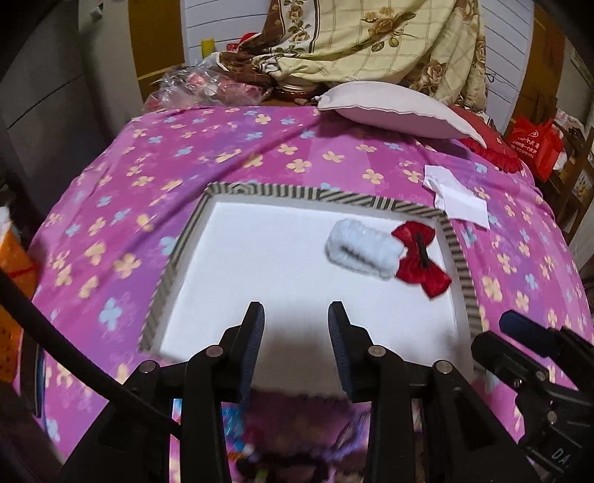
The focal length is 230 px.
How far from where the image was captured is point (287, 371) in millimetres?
188

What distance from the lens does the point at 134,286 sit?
229 millimetres

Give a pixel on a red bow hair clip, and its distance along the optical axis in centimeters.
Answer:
(421, 256), 24.5 centimeters

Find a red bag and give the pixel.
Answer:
(534, 145)

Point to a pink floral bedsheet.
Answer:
(229, 156)

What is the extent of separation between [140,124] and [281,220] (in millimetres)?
590

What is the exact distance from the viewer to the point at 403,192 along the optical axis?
0.348 m

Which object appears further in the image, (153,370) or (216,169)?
(216,169)

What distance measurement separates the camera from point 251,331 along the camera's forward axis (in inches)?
3.68

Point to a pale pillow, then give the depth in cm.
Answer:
[394, 107], 37.0 cm

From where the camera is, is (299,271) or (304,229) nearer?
(299,271)

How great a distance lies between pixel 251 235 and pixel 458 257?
0.861ft

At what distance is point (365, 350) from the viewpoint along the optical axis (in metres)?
0.080

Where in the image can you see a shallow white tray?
(260, 260)

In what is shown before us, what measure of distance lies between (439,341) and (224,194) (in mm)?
326

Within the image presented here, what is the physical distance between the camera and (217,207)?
0.305 metres

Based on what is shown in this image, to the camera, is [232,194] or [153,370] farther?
[232,194]

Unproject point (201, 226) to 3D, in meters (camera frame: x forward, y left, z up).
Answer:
(0.277, 0.124, 0.031)

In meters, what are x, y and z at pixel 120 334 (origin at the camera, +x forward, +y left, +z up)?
(0.191, 0.203, -0.098)

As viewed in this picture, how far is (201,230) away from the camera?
277 mm

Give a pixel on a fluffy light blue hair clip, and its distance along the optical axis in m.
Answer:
(361, 247), 0.226 m

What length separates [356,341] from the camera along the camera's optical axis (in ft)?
0.283

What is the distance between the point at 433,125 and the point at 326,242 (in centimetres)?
40.3
